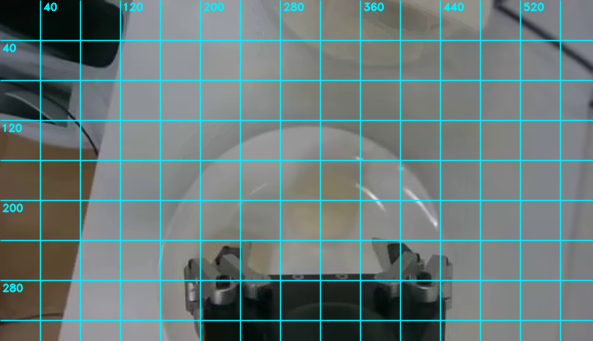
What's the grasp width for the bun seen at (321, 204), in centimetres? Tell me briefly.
Around 8.1 cm across.

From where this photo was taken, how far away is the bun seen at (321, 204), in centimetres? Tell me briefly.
Somewhere near 34.9 cm.

